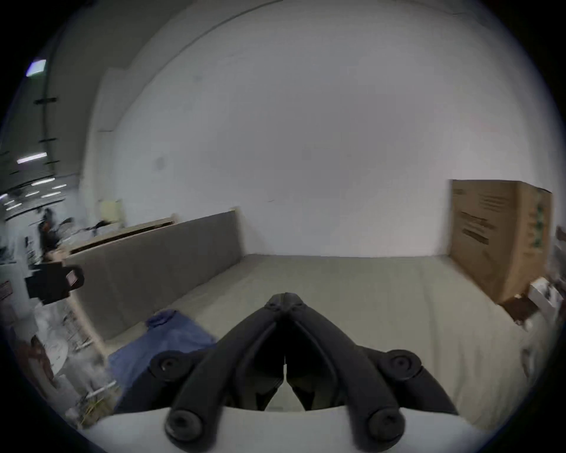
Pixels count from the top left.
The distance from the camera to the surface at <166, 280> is 644mm.
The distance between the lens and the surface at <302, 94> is 904mm.
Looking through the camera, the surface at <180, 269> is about 725mm away.
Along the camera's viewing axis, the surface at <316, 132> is 942mm out.
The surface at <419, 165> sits 748mm from the camera.
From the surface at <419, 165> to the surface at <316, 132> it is 685mm.
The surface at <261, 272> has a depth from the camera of 960mm.
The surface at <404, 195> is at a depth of 826mm.
